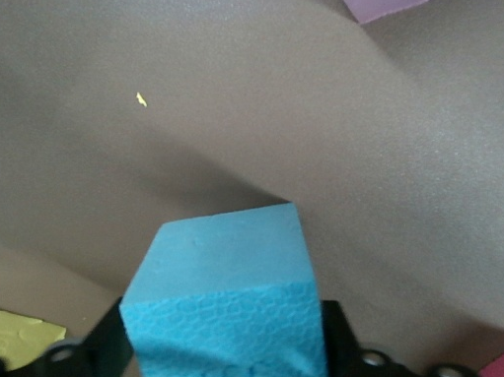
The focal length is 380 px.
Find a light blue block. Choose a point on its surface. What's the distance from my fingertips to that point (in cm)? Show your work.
Where the fingertips would meet: pixel (228, 325), depth ≈ 16.4 cm
Light blue block: pixel (220, 307), depth ≈ 11.0 cm
Ahead = object depth - fingertip depth = 11.0 - 16.4 = -5.4 cm
Right of the fingertips ≈ 0.1 cm
Down from the fingertips ≈ -2.6 cm
Straight-line distance = √(ahead² + right² + down²) = √((-5.4)² + 0.1² + (-2.6)²) = 6.0 cm
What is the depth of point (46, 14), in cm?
14.5
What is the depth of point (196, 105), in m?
0.155
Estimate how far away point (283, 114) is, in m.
0.156
